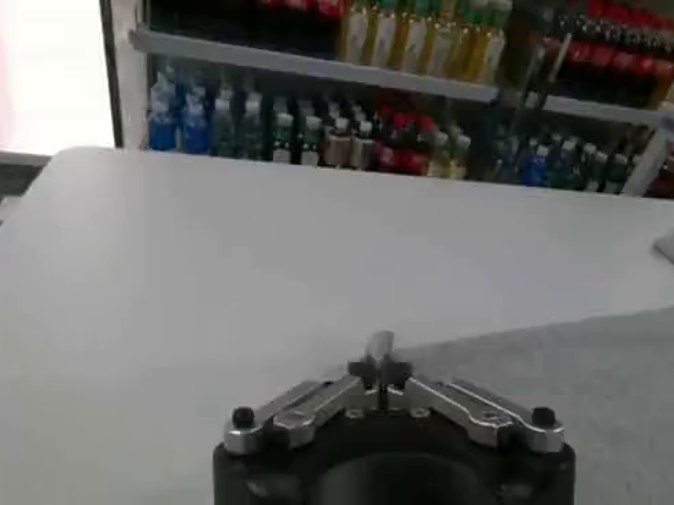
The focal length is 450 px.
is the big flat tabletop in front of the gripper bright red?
no, it's white
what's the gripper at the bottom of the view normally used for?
It's used for grasping and moving objects.
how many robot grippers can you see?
just one
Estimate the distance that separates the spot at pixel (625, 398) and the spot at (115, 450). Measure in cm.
24.3
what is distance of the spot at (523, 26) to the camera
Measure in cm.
110.0
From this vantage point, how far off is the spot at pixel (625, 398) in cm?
23.1
